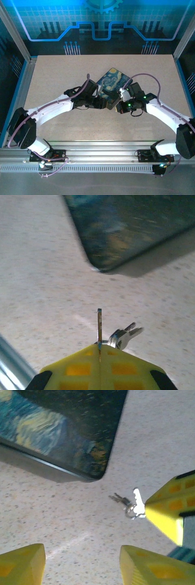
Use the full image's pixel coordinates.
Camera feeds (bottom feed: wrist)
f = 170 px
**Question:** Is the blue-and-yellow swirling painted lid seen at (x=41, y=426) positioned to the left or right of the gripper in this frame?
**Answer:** left

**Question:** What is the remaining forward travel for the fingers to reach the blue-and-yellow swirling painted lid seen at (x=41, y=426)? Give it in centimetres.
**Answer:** 7 centimeters

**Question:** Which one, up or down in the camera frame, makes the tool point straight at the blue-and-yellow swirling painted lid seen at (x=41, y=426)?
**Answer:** up

